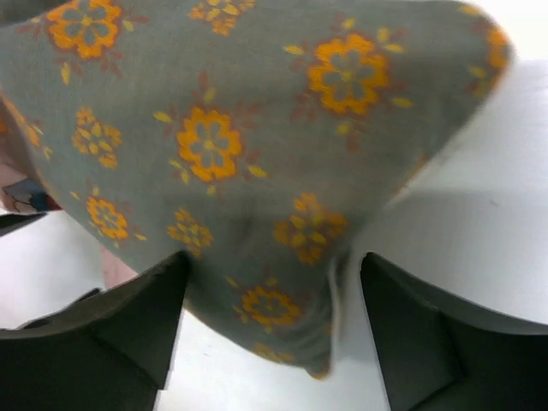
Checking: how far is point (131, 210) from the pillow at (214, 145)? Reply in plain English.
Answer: Around 2.0 inches, point to point.
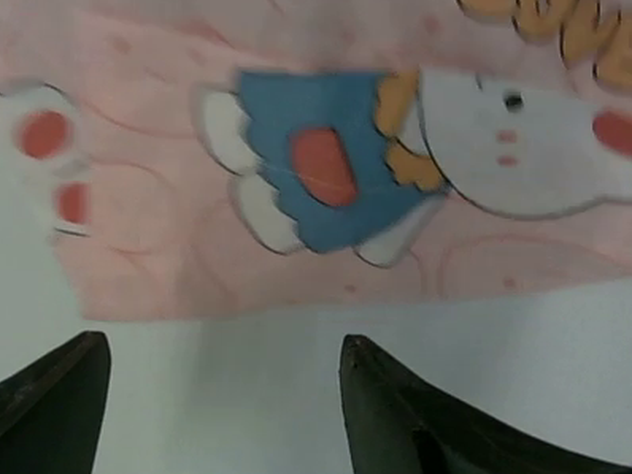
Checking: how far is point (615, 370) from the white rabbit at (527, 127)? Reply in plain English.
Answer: Around 3.4 inches, point to point.
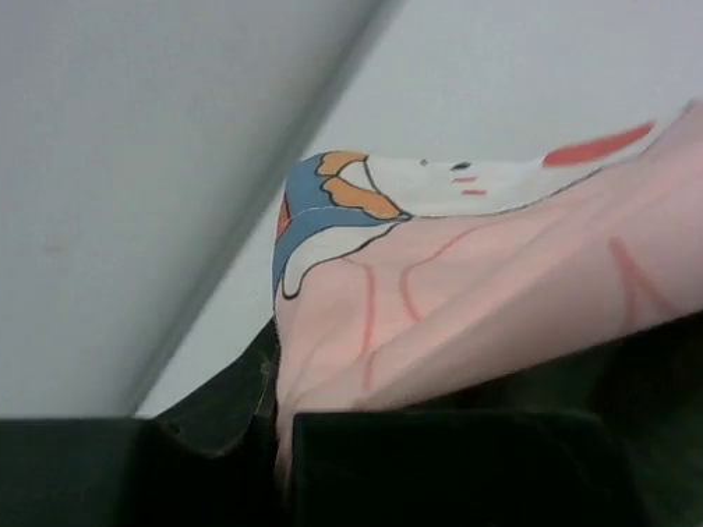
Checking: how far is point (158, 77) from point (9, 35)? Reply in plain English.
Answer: Around 5.4 inches, point to point.
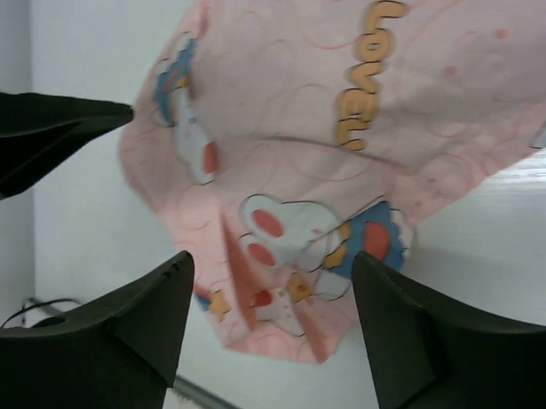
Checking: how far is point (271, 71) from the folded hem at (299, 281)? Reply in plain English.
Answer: Around 5.4 inches, point to point.
